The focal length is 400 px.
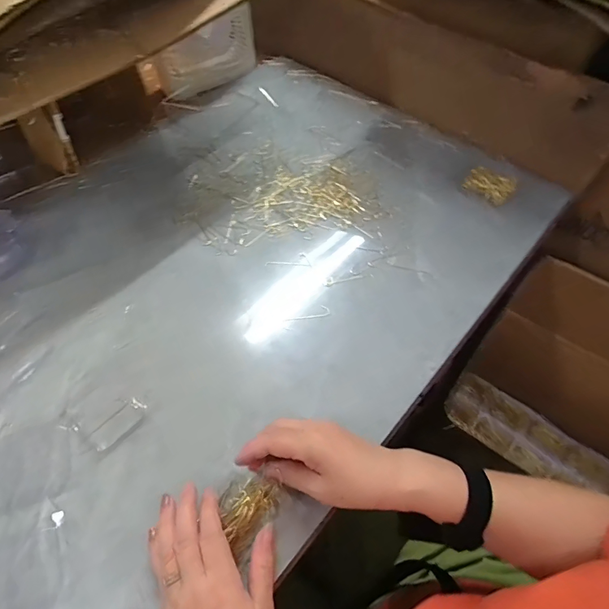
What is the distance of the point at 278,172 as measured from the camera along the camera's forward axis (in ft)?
2.068

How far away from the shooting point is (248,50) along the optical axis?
793mm

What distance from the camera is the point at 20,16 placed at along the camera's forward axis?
36.1 centimetres

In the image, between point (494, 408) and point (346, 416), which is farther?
point (494, 408)

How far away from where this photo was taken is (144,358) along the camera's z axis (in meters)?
0.454

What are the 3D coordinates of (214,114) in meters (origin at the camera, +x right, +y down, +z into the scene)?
(-0.158, -0.334, 0.708)

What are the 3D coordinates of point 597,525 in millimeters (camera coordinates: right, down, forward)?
(237, 178, 325)

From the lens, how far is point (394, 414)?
1.389ft

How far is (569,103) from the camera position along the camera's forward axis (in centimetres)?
53.1

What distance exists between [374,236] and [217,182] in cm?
25.5

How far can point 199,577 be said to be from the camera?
0.307 meters

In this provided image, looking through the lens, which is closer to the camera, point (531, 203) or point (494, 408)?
point (531, 203)

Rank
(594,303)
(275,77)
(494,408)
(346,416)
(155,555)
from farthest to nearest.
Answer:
(494,408), (275,77), (594,303), (346,416), (155,555)

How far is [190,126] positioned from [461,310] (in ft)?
1.764

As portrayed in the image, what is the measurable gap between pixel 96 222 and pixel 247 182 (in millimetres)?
222

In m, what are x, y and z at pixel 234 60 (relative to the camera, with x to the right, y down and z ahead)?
(-0.139, -0.481, 0.795)

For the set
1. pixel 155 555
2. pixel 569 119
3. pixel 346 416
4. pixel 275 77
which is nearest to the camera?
pixel 155 555

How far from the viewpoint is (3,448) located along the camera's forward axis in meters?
0.402

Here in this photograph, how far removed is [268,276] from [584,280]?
0.484 meters

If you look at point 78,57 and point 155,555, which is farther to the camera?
point 78,57

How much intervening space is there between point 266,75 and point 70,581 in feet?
2.704

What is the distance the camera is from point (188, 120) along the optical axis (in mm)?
703

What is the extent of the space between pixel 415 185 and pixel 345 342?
28.7 cm
